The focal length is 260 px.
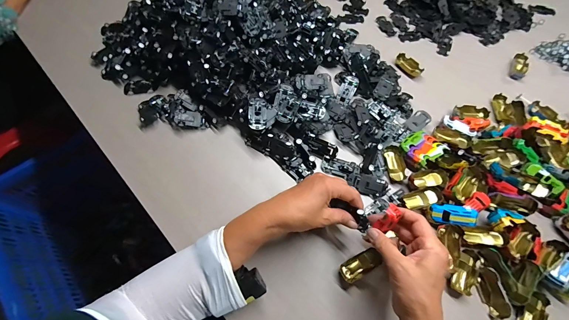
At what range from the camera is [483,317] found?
371 millimetres

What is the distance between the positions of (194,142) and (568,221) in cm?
65.1

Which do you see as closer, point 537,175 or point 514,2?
point 537,175

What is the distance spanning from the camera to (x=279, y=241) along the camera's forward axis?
1.330ft

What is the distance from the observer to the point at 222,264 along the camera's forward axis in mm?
320

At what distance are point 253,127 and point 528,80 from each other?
1.996ft

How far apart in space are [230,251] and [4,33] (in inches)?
34.17

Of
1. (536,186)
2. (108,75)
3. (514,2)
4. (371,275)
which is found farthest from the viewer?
(514,2)

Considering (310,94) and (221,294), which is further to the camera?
(310,94)

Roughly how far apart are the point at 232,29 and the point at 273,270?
44.6 centimetres

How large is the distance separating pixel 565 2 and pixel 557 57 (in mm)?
232

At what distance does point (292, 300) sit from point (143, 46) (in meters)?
0.532

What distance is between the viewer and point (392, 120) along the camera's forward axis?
492 mm

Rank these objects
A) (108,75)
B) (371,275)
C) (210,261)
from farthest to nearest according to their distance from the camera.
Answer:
(108,75) > (371,275) > (210,261)

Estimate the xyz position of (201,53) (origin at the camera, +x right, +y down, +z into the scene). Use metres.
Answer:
(-0.149, -0.193, 0.469)

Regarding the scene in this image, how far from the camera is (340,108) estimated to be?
503 mm

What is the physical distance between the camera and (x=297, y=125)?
460mm

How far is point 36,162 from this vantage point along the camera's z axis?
35.57 inches

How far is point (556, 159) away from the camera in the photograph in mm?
451

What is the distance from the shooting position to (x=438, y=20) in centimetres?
63.2

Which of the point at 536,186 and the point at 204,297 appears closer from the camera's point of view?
the point at 204,297

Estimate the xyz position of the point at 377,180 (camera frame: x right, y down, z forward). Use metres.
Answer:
(0.157, 0.035, 0.439)

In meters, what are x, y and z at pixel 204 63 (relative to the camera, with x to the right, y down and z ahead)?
(-0.148, -0.178, 0.477)
